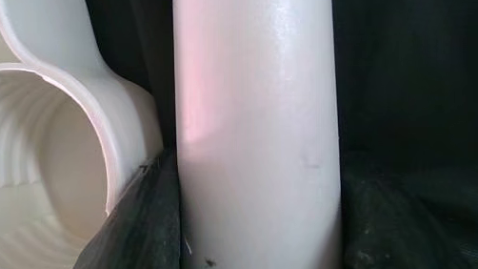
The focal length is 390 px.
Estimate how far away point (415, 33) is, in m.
0.09
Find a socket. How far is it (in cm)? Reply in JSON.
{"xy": [25, 172], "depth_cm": 11.6}
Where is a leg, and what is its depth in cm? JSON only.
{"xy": [257, 143], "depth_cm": 7.3}
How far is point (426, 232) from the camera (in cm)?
6.3
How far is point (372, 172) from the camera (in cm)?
7.8
